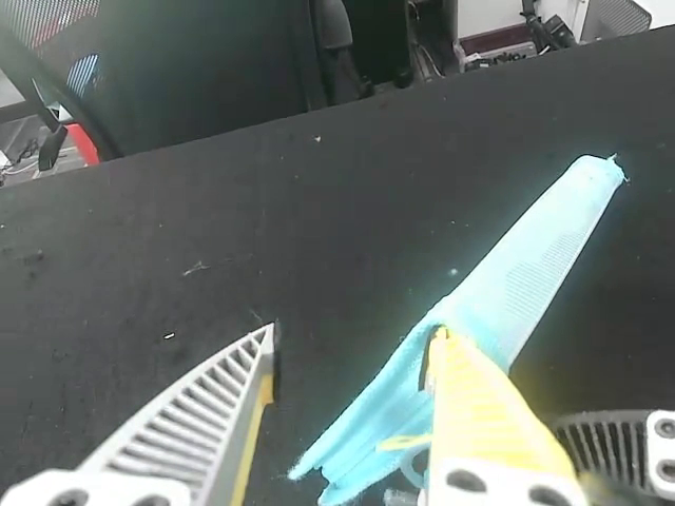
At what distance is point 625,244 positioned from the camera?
32.2 cm

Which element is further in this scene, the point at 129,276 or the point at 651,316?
the point at 129,276

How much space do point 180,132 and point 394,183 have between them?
1.614 ft

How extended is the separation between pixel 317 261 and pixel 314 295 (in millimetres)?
35

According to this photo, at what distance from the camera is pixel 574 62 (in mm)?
472

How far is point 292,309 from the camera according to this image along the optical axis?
0.361 metres

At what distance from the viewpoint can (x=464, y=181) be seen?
0.401 metres

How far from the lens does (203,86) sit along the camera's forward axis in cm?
73.7

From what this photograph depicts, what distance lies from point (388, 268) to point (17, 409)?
30.6 cm

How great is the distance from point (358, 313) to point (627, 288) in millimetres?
173

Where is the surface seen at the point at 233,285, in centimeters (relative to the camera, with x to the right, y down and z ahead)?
(-8.5, 2.5, 39.5)

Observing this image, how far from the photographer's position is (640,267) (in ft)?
1.011

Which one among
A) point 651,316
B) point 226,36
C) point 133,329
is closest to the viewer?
point 651,316

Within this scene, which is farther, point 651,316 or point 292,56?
point 292,56

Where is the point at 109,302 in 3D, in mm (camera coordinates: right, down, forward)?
(-201, 42, 423)

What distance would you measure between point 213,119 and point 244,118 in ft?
0.160

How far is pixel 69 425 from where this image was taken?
13.47 inches

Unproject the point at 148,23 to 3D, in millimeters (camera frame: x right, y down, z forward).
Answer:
(-263, -322, 667)

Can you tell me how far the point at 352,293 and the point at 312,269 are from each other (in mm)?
46

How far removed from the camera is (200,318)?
0.378m

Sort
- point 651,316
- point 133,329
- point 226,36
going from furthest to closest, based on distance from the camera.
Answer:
1. point 226,36
2. point 133,329
3. point 651,316

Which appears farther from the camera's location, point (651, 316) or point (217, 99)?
point (217, 99)

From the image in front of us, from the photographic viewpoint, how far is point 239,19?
68.1 centimetres
